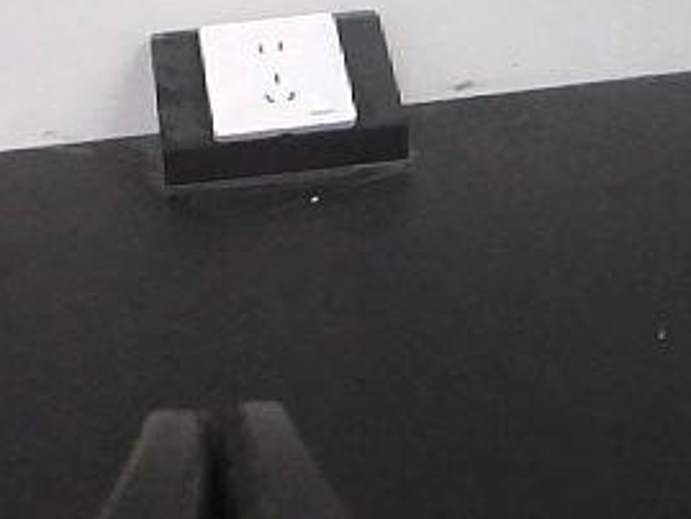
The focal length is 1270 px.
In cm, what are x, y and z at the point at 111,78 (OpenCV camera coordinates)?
(-14.9, -11.7, 79.6)

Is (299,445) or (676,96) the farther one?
(676,96)

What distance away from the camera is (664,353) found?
562 mm

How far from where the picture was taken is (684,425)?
51.7cm

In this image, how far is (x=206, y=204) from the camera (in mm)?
709

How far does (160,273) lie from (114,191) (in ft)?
0.352

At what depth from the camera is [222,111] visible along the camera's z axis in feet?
2.432

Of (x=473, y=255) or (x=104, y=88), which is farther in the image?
(x=104, y=88)

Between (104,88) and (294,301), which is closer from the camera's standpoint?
(294,301)

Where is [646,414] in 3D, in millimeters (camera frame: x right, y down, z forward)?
(118, 61, 523)

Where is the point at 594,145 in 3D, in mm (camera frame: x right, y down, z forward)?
(146, -68, 759)

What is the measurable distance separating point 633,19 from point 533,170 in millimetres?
174

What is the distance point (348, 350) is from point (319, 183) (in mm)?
181

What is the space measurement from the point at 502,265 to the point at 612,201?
9.2 cm

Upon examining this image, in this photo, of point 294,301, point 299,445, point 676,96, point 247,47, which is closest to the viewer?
point 299,445

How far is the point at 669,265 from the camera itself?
629 millimetres

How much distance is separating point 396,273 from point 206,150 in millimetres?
161

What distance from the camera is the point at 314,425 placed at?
0.521 metres

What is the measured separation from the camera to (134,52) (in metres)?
0.790

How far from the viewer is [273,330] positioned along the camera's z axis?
58.8 cm

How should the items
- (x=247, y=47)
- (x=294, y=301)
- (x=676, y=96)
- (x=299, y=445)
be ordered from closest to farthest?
(x=299, y=445), (x=294, y=301), (x=247, y=47), (x=676, y=96)

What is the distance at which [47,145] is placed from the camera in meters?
0.804

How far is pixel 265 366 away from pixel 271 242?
0.386 ft
